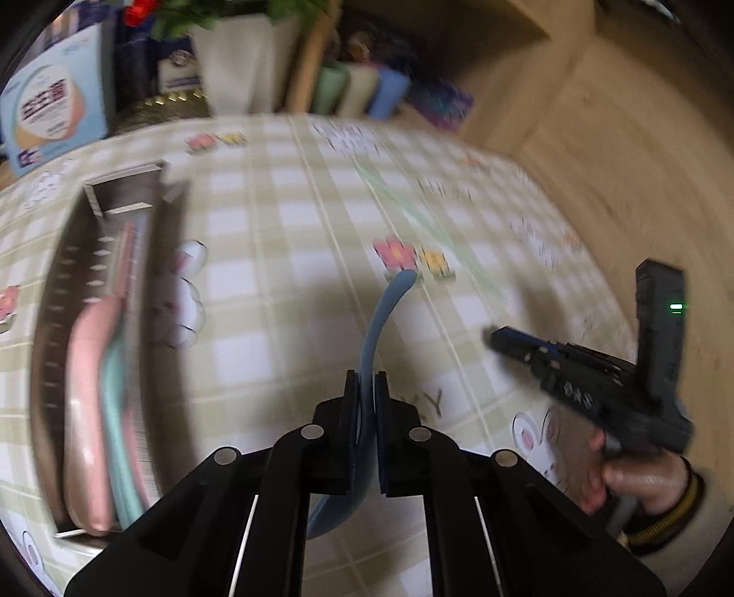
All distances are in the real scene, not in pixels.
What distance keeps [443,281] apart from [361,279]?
81 mm

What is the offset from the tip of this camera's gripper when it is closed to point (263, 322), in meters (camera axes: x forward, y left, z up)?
(0.051, 0.068, 0.023)

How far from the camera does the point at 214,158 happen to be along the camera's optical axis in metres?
0.25

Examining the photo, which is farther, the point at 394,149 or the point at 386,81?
the point at 386,81

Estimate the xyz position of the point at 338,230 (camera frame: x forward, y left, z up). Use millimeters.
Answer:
(246, 24, 67)

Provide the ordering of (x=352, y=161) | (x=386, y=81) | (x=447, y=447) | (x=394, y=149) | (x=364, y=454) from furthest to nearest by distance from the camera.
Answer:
1. (x=386, y=81)
2. (x=394, y=149)
3. (x=352, y=161)
4. (x=364, y=454)
5. (x=447, y=447)

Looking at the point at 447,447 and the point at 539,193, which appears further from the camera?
the point at 539,193

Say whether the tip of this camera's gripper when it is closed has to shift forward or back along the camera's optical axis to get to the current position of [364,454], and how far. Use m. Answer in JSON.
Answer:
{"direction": "back", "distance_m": 0.021}

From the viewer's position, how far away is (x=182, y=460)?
120 millimetres

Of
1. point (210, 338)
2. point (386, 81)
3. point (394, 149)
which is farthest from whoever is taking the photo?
point (386, 81)

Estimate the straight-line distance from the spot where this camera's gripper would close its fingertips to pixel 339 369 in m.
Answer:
0.05

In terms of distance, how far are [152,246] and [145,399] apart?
118 millimetres

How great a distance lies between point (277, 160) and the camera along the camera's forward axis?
278 millimetres

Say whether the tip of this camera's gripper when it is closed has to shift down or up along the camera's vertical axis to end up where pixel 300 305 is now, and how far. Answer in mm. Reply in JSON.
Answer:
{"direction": "up", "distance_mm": 35}

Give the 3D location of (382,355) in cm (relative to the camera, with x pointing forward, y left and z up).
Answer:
(19.7, -1.2, -3.5)

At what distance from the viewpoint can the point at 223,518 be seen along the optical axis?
0.05 meters

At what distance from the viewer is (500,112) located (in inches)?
17.93

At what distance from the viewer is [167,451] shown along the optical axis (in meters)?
0.12

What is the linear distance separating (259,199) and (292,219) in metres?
0.04

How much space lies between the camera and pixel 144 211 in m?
0.19

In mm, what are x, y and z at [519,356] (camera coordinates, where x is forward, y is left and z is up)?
(188, -117, -38)

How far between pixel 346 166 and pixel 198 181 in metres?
0.17

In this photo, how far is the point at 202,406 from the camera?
141mm

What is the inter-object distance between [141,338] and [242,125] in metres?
0.33

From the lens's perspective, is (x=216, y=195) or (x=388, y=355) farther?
(x=216, y=195)

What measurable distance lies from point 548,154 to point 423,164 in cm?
39.0

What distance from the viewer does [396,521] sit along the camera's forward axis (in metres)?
0.14
